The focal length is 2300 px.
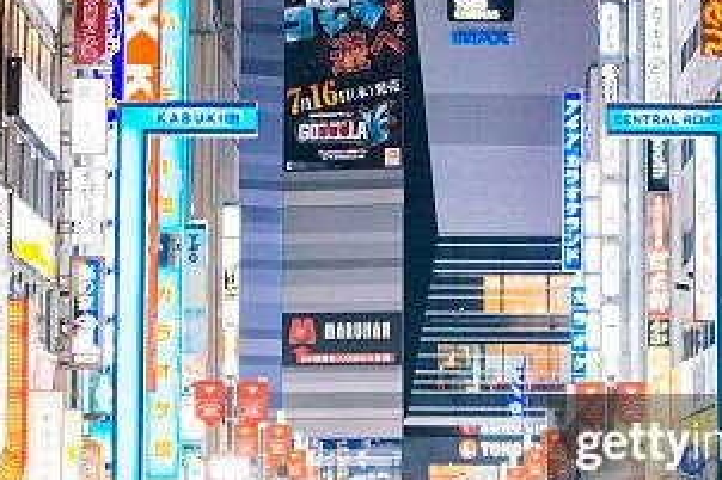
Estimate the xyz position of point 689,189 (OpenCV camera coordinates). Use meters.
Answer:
(9.71, -1.49, 67.73)

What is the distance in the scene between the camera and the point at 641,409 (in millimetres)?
71815

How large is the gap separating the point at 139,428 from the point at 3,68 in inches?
960

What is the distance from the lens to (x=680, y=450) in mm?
42311

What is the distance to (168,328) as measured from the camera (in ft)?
211

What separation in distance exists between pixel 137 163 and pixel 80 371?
32.4 m

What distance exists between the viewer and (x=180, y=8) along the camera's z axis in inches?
2294

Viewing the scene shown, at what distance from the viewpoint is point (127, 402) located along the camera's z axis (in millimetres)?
27219

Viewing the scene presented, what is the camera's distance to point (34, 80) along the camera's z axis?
54.0 m

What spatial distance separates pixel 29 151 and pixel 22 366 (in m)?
11.8

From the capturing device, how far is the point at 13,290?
50.6m

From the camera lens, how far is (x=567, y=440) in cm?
7770

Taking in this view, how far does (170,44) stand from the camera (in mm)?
58259

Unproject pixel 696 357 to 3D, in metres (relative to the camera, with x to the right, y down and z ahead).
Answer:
(9.94, 3.46, 67.71)

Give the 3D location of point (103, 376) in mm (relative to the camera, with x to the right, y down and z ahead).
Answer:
(-6739, 3576, 60353)
